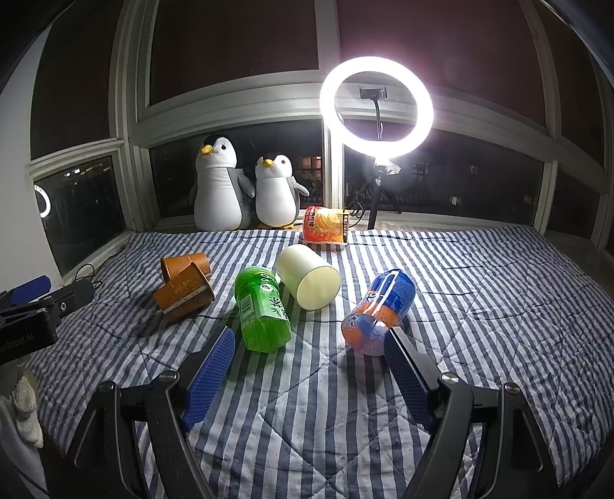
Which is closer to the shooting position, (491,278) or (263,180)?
(491,278)

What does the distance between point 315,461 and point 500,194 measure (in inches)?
37.89

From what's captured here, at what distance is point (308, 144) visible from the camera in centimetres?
65.0

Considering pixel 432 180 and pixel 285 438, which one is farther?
pixel 432 180

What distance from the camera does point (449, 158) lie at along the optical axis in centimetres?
61.2

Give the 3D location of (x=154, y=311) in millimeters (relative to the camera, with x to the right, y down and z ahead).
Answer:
(-272, 80, 351)

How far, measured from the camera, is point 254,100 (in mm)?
538

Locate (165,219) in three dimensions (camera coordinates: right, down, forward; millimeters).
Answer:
(-570, -186, 808)

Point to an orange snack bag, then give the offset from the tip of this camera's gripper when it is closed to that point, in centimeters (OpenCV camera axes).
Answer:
[325,225], offset (3.7, -12.4, 37.5)

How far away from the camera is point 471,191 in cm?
65.6

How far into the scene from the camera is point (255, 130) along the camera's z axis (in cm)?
63.4

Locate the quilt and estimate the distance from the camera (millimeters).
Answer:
(479, 306), 329 millimeters

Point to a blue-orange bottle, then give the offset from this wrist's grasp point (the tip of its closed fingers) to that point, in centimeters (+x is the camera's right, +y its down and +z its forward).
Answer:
(378, 308), offset (7.9, 1.3, 13.2)

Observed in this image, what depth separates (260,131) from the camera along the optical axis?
637 mm

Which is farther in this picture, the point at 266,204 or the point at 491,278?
the point at 266,204

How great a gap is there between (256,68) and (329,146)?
13.37 inches

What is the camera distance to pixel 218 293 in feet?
1.32

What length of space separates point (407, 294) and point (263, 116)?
0.60 meters

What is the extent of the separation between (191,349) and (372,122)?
2.214ft

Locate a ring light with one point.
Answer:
(376, 109)

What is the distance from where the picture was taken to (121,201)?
2.216ft

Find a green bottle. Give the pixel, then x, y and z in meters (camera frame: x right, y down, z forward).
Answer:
(263, 308), at (-0.053, 0.050, 0.272)

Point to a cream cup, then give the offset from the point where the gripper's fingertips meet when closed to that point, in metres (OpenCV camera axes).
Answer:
[308, 282], offset (0.000, -0.013, 0.202)
